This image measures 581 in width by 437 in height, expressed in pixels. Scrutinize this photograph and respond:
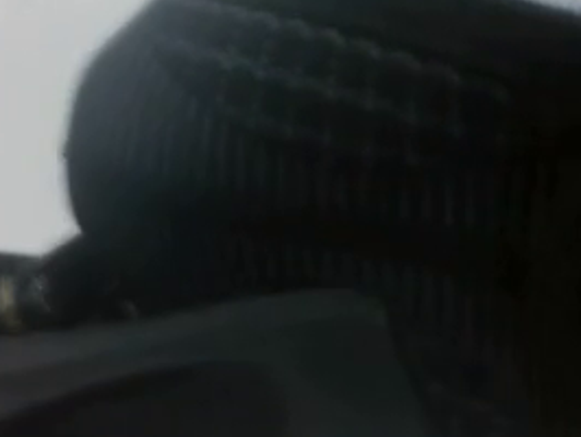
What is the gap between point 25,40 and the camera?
2.020 ft

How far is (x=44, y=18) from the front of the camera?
0.609m

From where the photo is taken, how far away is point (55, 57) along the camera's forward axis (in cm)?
60.1

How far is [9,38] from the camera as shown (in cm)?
62.3

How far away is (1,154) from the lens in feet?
2.025
